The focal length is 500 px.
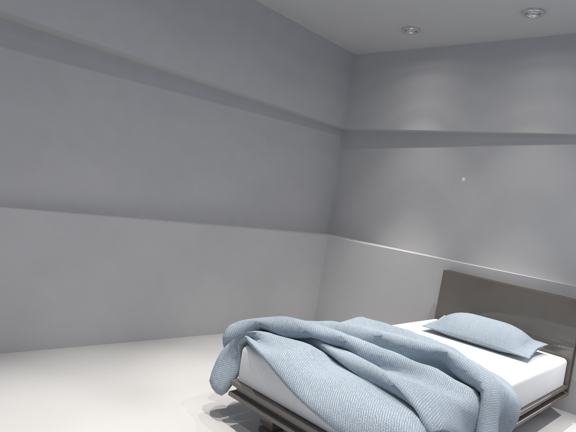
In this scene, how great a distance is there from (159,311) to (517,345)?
2.52 meters

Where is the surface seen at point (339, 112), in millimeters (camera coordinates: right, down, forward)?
(516, -1036, 5005)

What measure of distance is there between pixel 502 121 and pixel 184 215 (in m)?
2.66

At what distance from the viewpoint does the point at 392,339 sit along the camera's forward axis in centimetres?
263

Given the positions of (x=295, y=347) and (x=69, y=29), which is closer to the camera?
(x=295, y=347)

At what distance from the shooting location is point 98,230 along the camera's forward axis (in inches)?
133

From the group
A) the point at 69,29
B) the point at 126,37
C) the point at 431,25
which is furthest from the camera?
the point at 431,25

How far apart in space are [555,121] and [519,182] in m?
0.52

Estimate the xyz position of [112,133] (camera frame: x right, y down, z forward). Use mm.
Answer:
(-1221, -573, 3466)

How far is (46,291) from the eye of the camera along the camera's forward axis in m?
3.21

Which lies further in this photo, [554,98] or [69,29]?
[554,98]

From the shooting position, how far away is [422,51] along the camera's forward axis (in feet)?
14.9

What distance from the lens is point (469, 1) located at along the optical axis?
3.46 meters

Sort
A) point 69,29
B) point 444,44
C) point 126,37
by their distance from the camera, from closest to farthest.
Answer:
1. point 69,29
2. point 126,37
3. point 444,44

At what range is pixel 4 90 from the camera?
9.72 ft

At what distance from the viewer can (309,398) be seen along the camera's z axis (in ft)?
6.96

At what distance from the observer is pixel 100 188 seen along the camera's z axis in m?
3.46

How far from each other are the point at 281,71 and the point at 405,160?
1423 mm

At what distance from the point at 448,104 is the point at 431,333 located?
2.03 metres

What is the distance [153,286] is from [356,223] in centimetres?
219

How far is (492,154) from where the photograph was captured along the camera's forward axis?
4122mm

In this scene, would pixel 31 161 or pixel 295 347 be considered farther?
pixel 31 161

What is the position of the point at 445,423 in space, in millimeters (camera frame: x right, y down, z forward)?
(618, 817, 1961)
